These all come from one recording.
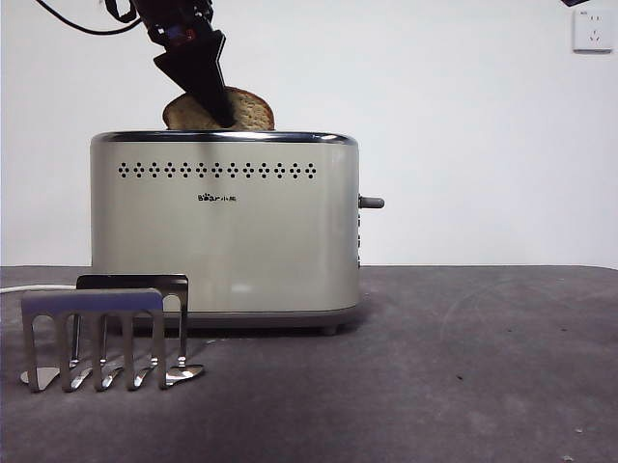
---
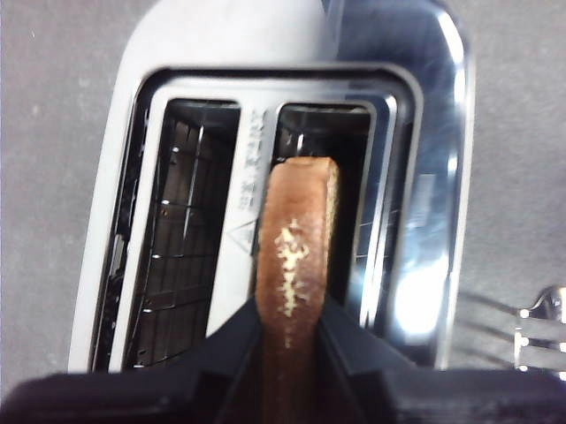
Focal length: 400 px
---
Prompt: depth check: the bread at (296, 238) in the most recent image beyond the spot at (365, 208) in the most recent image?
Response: No

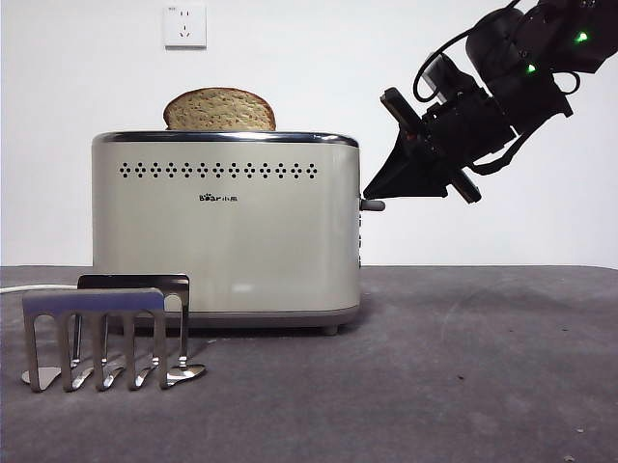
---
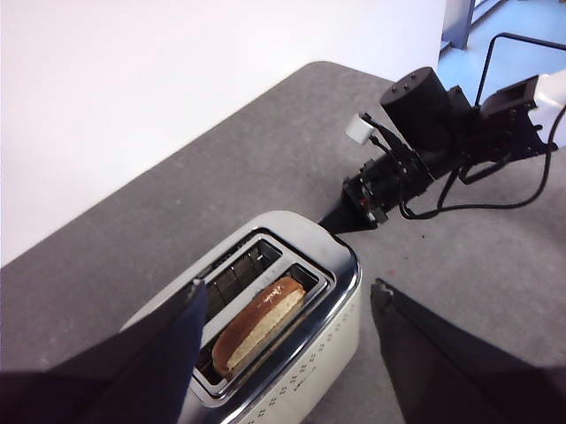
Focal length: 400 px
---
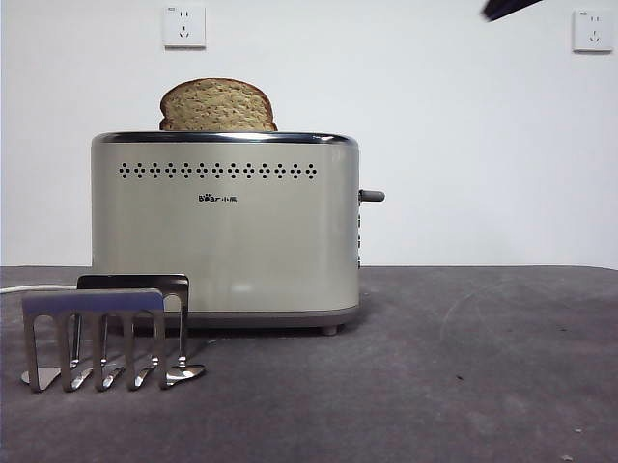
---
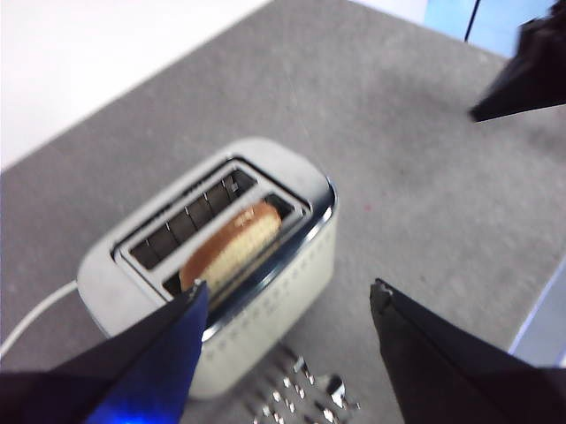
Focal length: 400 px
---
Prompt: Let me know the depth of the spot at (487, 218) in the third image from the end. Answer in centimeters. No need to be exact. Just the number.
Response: 67

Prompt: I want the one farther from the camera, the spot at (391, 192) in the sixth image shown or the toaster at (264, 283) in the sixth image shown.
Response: spot at (391, 192) in the sixth image shown

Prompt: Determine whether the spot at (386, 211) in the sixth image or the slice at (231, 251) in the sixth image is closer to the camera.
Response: slice at (231, 251) in the sixth image

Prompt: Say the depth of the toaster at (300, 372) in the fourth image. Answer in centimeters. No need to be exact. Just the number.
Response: 38

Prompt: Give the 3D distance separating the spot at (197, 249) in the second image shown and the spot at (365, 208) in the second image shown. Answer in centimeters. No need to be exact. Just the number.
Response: 11

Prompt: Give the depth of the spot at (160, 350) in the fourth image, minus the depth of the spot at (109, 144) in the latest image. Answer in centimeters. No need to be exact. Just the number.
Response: -64

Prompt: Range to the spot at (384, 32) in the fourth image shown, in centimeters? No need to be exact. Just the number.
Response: 125

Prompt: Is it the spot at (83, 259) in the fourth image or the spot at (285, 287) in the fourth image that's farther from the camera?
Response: spot at (83, 259) in the fourth image

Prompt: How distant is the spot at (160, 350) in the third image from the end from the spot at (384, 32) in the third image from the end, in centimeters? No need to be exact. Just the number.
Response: 135

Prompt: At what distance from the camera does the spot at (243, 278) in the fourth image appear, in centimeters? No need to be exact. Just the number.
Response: 46

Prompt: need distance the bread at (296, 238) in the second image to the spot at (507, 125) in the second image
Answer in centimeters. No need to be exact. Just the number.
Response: 26

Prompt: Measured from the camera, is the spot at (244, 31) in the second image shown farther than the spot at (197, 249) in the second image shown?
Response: No

